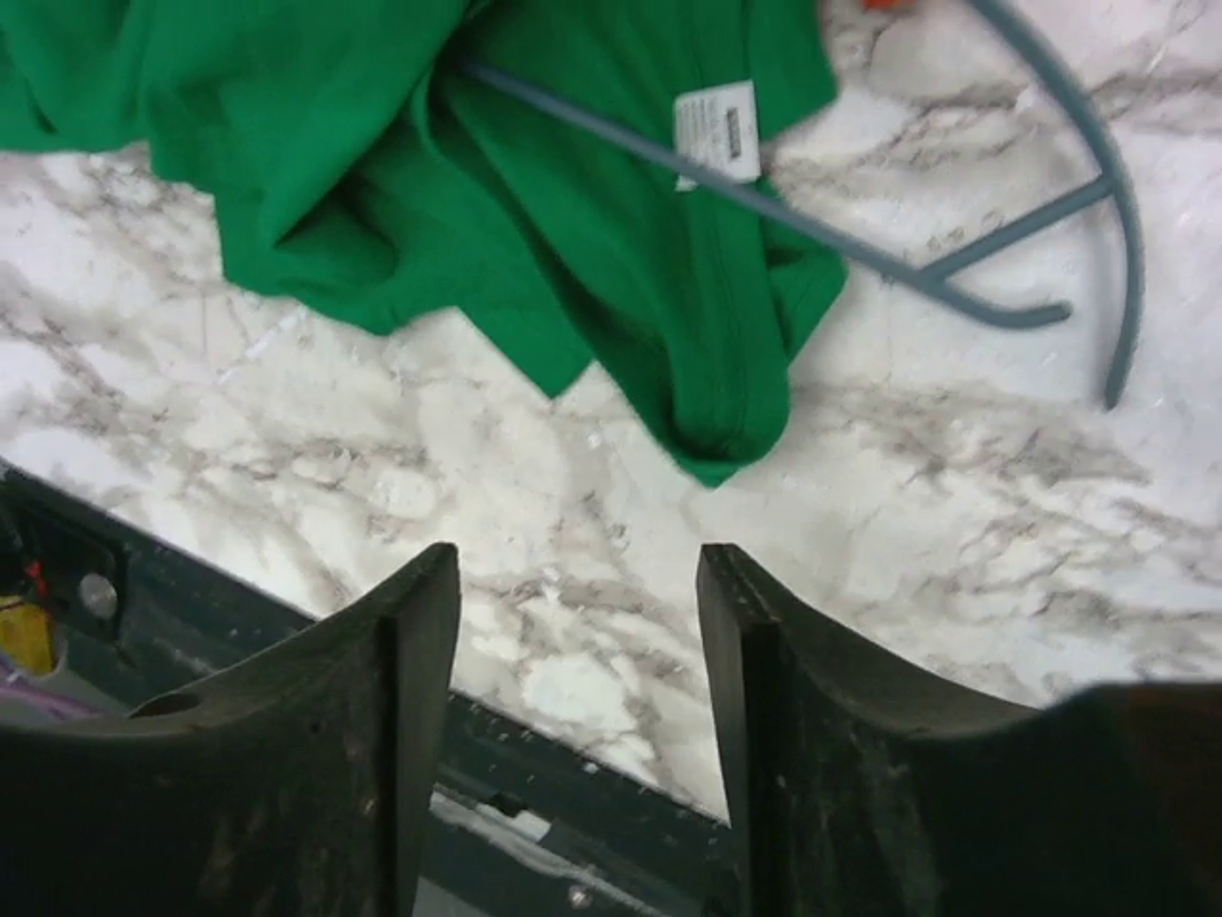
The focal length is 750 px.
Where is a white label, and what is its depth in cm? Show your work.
Pixel: (715, 119)
Endpoints: (712, 88), (720, 171)
Span in pixels = √((720 − 712)² + (171 − 88)²) = 83 px
True span ≈ 2.7 cm
Distance from the camera = focal length × true span / span in pixels = 750 × 2.7 / 83 = 24.4 cm
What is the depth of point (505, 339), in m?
0.320
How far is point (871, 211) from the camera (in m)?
0.259
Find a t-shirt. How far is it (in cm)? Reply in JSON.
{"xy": [388, 191], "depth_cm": 28.9}
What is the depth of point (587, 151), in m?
0.264
